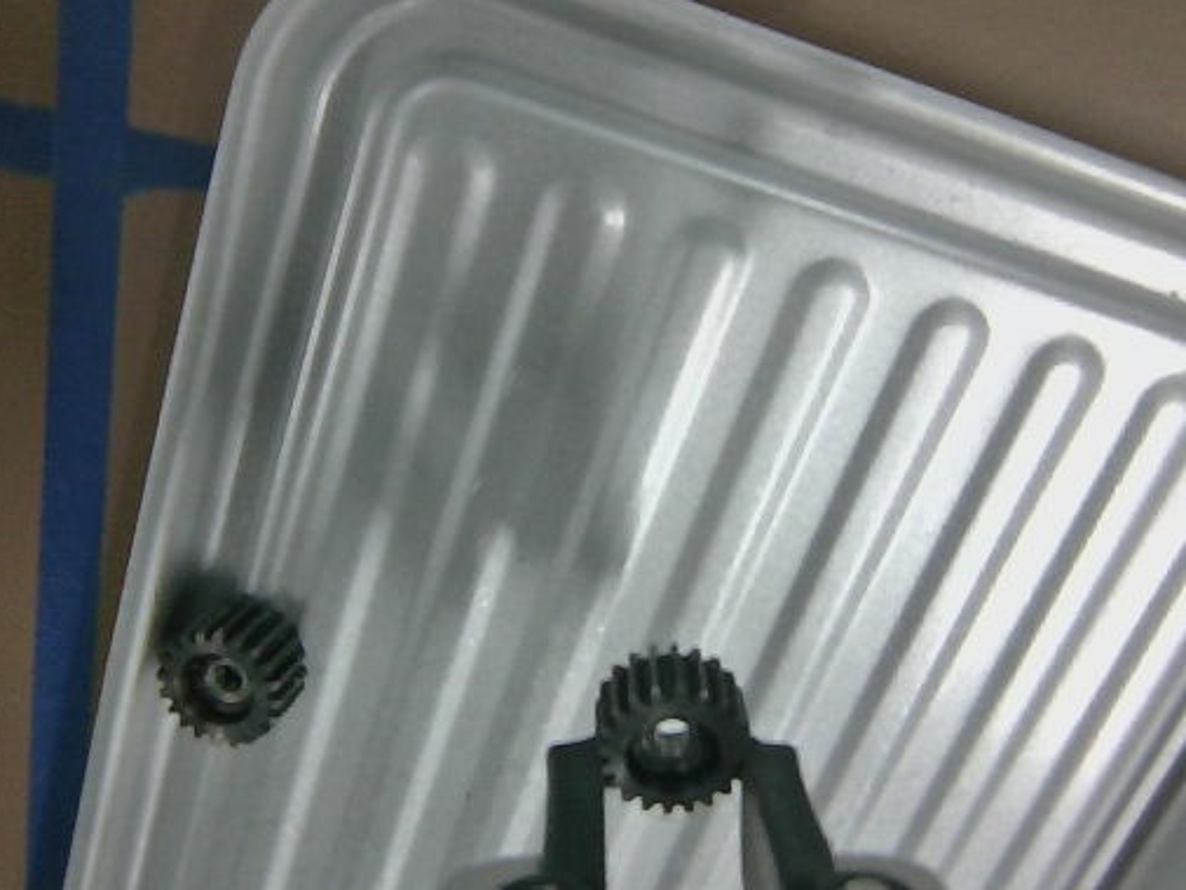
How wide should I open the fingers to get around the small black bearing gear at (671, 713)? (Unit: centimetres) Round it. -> Something like 2 centimetres.
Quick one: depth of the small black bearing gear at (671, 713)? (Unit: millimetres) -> Depth: 154 millimetres.
